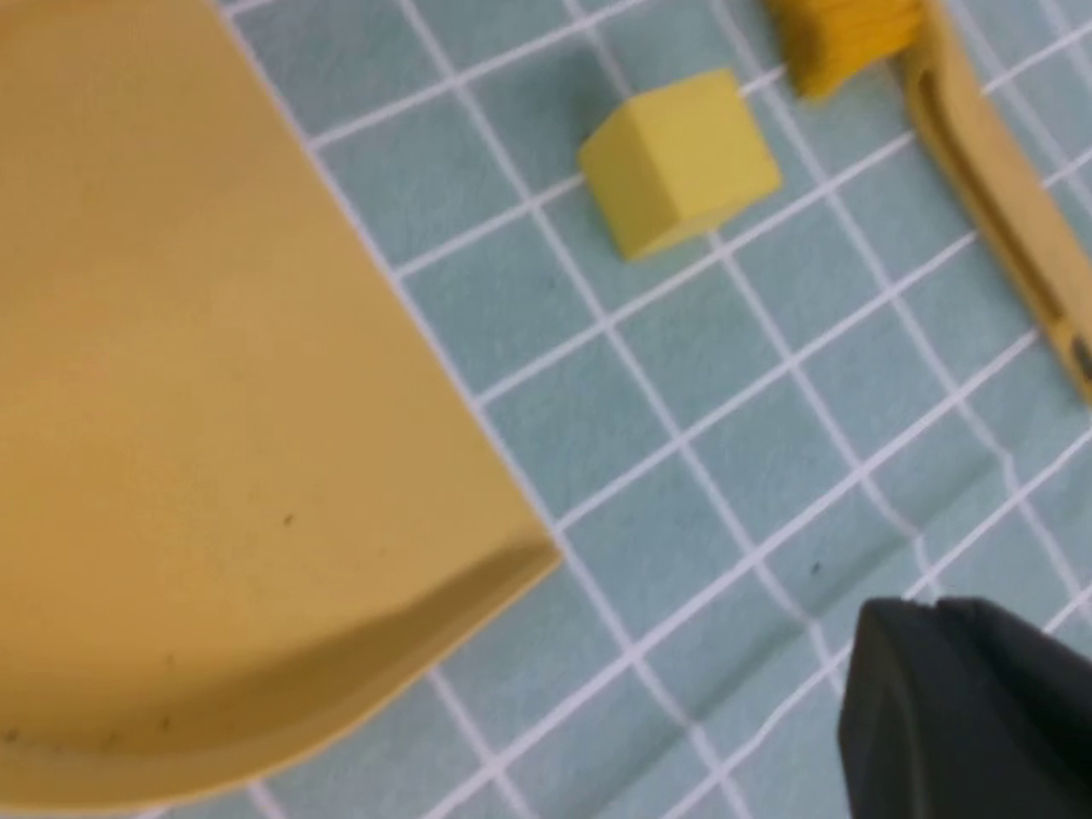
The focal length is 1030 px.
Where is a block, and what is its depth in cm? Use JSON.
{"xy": [683, 162], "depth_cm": 27.5}
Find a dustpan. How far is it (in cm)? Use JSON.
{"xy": [207, 429], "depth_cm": 25.1}
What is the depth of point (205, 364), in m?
0.25
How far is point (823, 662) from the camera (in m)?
0.30
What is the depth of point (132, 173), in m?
0.26
